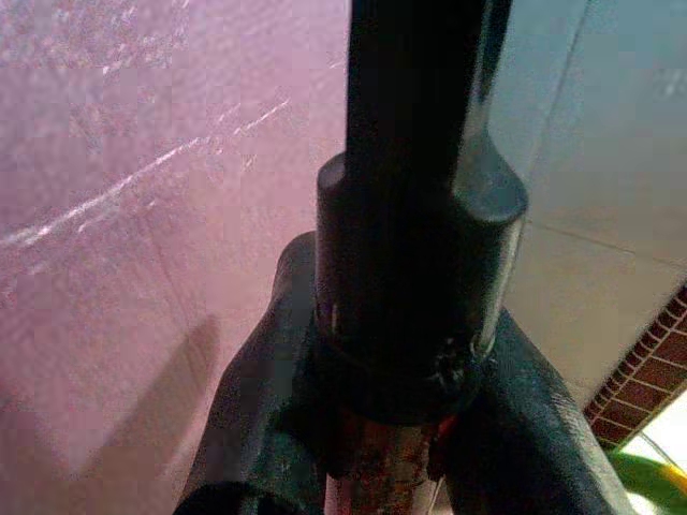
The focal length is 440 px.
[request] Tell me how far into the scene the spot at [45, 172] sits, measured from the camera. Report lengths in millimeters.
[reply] roughly 76 mm
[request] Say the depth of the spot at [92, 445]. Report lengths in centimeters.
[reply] roughly 10.3 cm
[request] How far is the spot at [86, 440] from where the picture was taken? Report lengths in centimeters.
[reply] roughly 10.0 cm
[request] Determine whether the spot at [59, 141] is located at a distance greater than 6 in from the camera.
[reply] no
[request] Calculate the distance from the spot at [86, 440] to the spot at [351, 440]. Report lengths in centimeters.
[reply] roughly 7.2 cm
